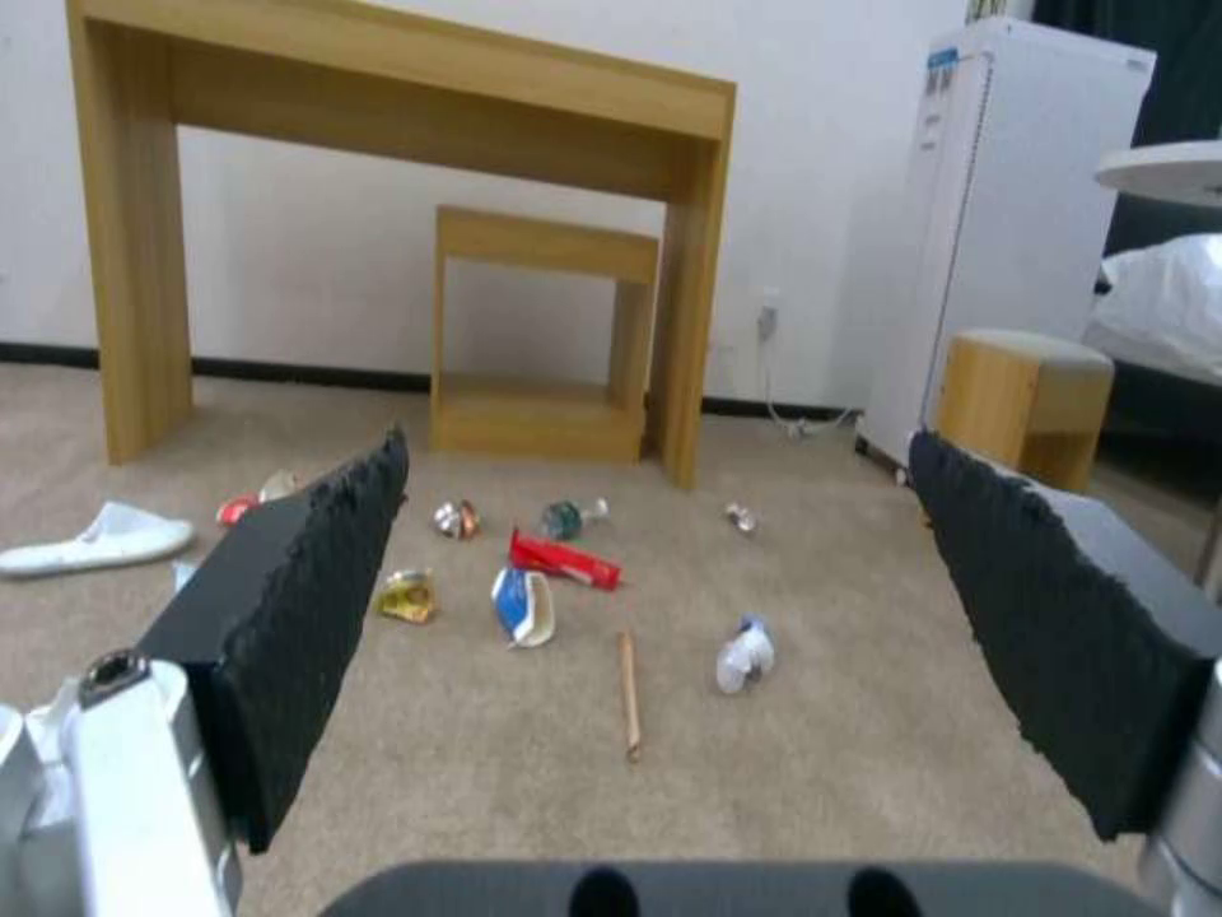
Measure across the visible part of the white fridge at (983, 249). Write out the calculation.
Real size ≈ 57.0 cm
Endpoints: (899, 229), (1094, 276)
Size in the image = √((1094 - 899)² + (276 - 229)²) = 201 px
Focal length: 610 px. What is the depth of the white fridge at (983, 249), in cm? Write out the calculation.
Distance = focal length × real size / size in the image = 610 × 57.0 / 201 = 173.0 cm
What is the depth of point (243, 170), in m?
1.764
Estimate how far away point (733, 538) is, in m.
1.411
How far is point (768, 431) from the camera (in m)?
2.171
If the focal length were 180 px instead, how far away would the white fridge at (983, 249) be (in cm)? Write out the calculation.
Distance = focal length × real size / size in the image = 180 × 57.0 / 201 = 51.0 cm
